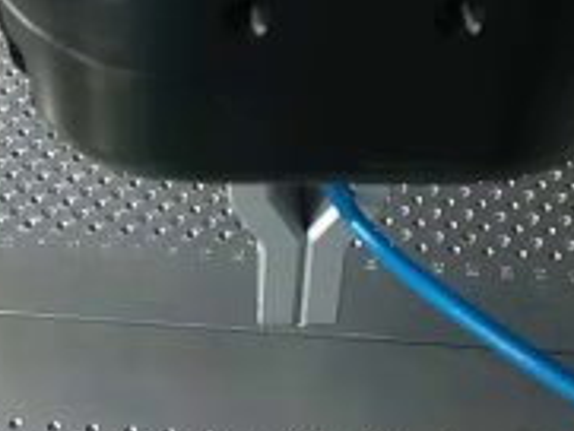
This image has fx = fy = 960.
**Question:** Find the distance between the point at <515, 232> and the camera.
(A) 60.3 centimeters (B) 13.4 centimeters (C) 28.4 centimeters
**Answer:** A

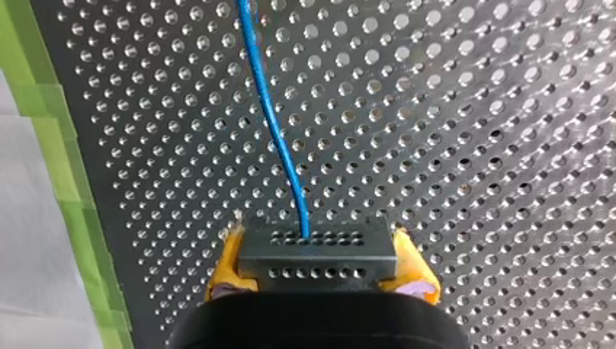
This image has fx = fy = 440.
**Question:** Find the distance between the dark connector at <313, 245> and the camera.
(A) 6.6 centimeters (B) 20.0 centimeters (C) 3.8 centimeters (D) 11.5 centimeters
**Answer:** D

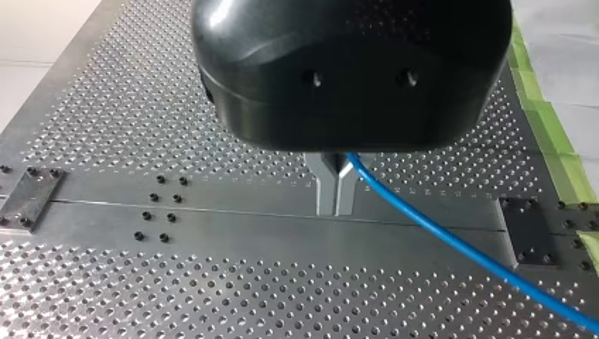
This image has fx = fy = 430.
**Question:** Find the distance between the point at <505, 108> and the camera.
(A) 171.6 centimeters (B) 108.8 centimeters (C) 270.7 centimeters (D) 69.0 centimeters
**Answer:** D

